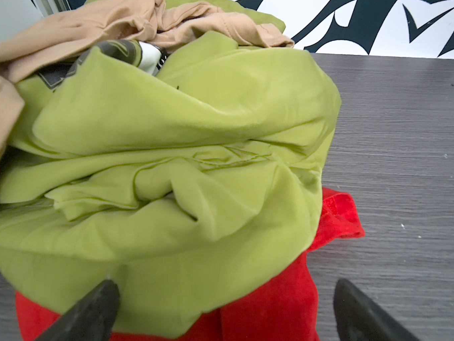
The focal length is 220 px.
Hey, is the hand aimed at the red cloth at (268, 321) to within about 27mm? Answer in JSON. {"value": false}
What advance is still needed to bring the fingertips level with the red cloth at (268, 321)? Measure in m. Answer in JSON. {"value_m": 0.012}
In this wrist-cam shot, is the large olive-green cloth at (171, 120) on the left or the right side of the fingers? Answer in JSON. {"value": "left"}
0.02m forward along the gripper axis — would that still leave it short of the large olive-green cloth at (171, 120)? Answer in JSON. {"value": true}
